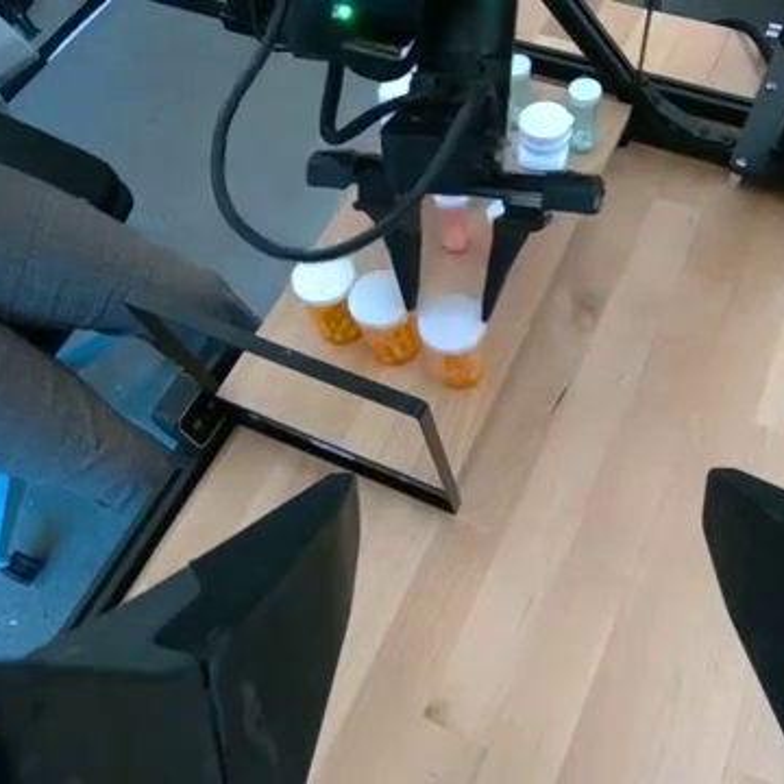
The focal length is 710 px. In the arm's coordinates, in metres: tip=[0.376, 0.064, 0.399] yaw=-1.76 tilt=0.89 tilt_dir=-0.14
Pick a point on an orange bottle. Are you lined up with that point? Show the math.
Orange bottle: pixel (456, 349)
Going straight down, the gripper lands at: (534, 731)
Offset right in the image ≈ -0.044 m
Offset up in the image ≈ 0.222 m
Image right, in the arm's axes = (cos(yaw), sin(yaw)) = (cos(-1.76), sin(-1.76)) = (-0.188, -0.982)
Image up, in the arm's axes = (-sin(yaw), cos(yaw)) = (0.982, -0.188)
Move = offset right × image right + offset up × image up = -0.044 × (-0.188, -0.982) + 0.222 × (0.982, -0.188) = (0.226, 0.001) m
New position = tip + move = (0.376, 0.064) + (0.226, 0.001) = (0.602, 0.065) m
Distance to move = √(0.226² + 0.001²) = 0.226 m
Lined up (within 0.02 m)? 0.226 ≥ 0.02, so no
